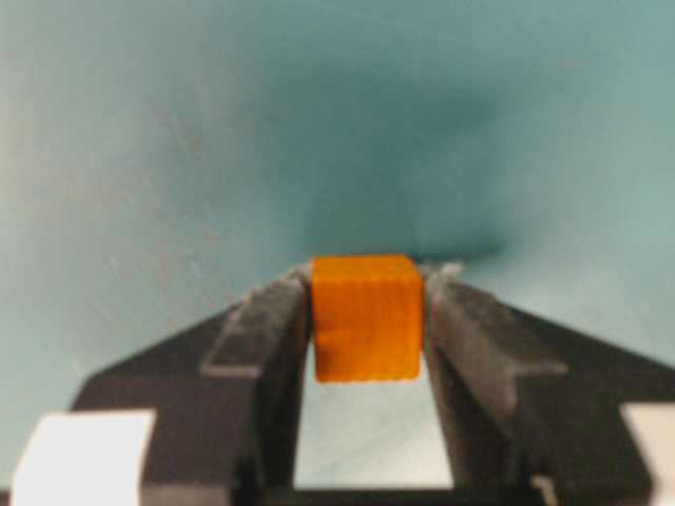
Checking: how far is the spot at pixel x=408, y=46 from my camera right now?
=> About 16.4 cm.
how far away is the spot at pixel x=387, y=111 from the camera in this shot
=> About 16.8 cm.
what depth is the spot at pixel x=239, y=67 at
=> About 16.2 cm.
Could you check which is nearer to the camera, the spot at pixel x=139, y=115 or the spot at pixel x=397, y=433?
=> The spot at pixel x=139, y=115.
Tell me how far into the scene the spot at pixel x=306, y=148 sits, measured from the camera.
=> About 16.8 cm.
